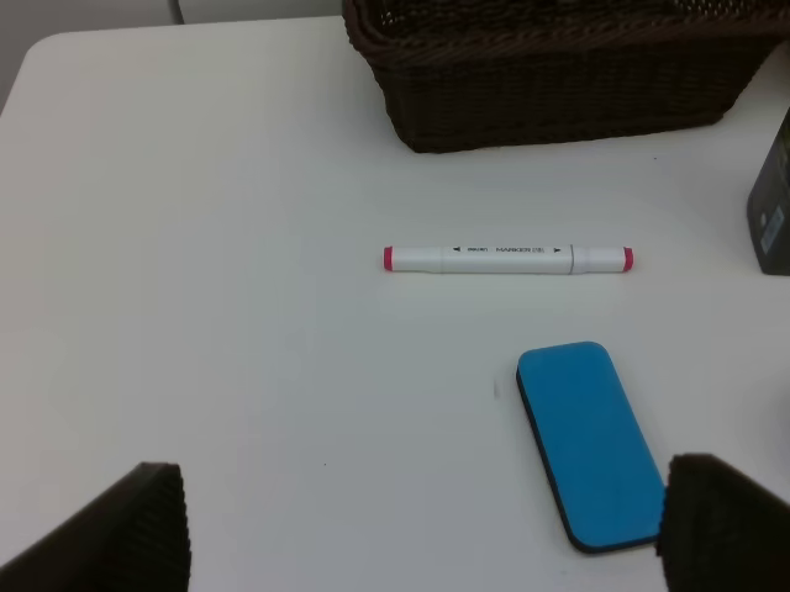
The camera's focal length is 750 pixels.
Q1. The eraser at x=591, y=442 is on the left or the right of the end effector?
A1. right

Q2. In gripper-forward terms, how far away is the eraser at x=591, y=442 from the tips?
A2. 8.3 inches

